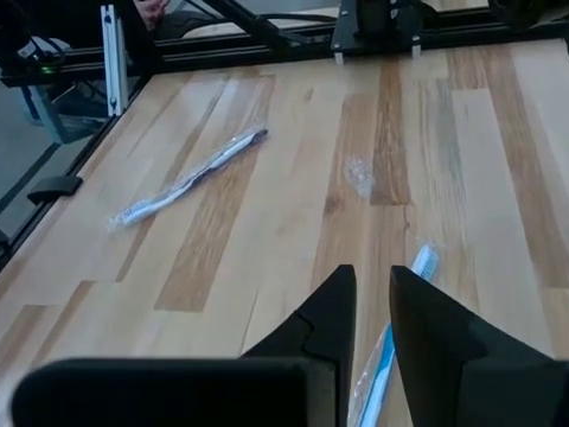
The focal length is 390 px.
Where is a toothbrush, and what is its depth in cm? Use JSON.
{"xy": [144, 208], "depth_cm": 39.8}
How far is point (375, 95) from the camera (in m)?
0.479
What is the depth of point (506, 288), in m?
0.289
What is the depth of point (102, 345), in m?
0.309
